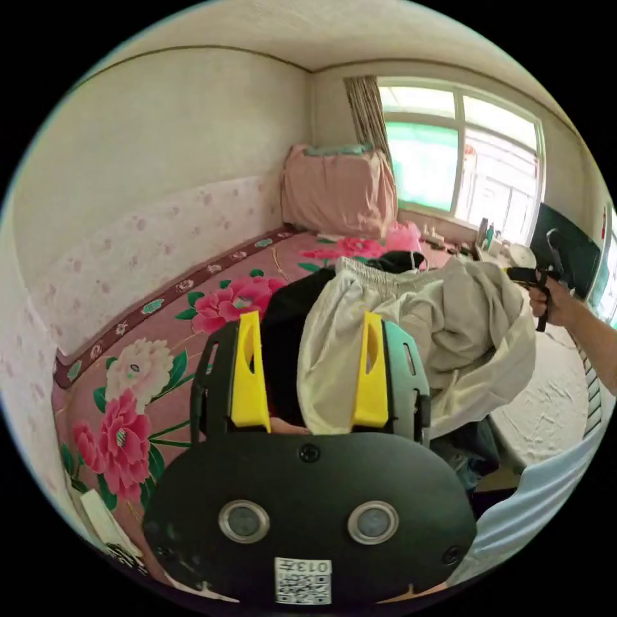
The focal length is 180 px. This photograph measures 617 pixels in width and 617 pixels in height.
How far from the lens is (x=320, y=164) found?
3.640 feet

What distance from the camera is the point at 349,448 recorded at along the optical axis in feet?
0.153

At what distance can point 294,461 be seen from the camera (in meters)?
0.044

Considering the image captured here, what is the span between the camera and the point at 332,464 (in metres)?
0.043

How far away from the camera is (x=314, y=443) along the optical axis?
49mm

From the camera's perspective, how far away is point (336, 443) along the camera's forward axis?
0.048m

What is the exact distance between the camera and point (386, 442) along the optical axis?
0.156 ft

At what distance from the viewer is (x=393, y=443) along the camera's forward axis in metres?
0.047
